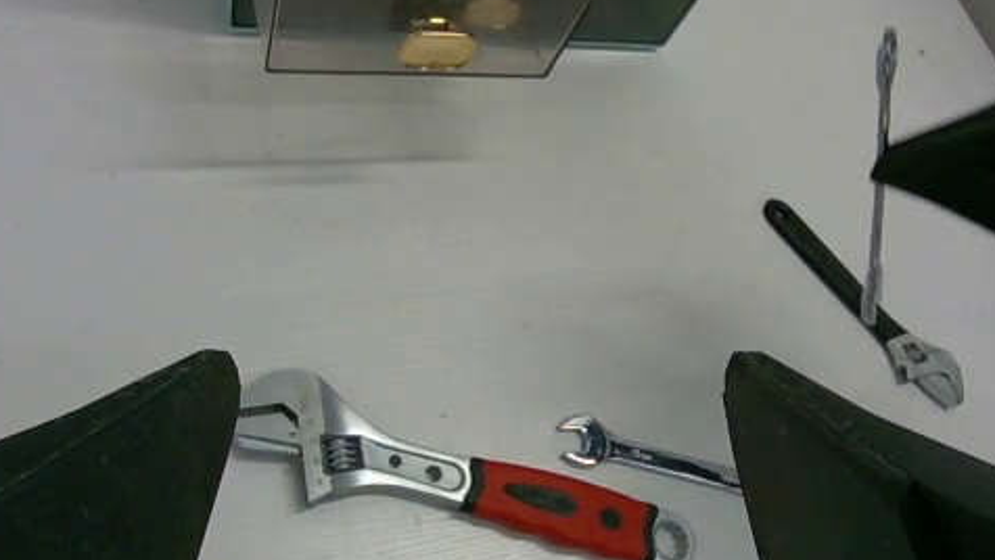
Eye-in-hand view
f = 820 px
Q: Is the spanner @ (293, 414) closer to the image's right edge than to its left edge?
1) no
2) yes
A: 1)
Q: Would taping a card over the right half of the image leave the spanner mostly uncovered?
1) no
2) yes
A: 2)
